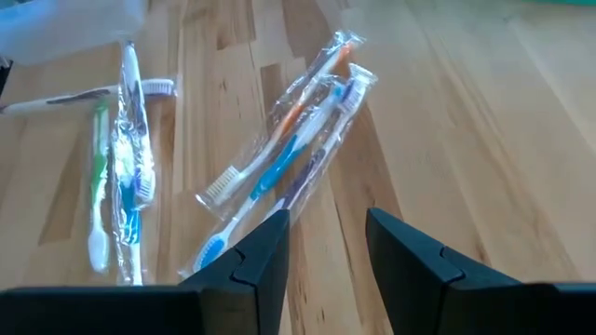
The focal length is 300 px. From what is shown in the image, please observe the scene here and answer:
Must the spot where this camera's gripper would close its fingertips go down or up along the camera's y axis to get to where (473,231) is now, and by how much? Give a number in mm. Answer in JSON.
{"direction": "down", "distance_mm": 24}

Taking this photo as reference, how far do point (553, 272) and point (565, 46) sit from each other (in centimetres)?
18.0

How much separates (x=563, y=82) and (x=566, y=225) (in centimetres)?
11.3

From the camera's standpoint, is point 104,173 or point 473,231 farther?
point 104,173

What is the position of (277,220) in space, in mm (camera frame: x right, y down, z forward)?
(-8, 16, 93)

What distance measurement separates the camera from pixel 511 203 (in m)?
0.198

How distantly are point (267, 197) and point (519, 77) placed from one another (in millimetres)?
218

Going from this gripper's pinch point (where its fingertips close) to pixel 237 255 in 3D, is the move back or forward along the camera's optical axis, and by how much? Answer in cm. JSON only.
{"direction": "back", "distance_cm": 4.0}

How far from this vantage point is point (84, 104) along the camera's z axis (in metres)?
0.316

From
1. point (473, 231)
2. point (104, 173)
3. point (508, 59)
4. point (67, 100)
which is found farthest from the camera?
point (67, 100)

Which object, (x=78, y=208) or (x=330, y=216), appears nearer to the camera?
(x=330, y=216)

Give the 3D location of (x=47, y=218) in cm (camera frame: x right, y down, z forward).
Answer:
(-22.8, 4.6, 26.5)

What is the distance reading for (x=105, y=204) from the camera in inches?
9.90

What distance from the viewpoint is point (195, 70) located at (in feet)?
1.009

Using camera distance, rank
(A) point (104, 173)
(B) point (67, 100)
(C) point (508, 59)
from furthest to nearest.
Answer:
(B) point (67, 100), (A) point (104, 173), (C) point (508, 59)

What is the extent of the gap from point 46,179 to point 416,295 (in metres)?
0.347

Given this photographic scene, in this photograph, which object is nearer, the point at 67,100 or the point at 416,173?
the point at 416,173

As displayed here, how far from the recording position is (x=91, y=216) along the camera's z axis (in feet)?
0.796

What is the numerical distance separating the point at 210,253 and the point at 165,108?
15.8cm

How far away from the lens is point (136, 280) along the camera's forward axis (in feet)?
0.726

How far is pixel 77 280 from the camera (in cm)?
23.4

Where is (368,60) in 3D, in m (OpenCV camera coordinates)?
(0.057, -0.096, 0.271)

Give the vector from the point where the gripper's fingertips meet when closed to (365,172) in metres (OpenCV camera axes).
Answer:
(0.035, -0.014, 0.118)

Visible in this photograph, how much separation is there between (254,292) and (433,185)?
0.611 feet

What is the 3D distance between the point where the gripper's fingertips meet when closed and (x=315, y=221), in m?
0.112

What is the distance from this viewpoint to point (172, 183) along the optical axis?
0.837ft

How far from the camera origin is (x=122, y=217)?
242mm
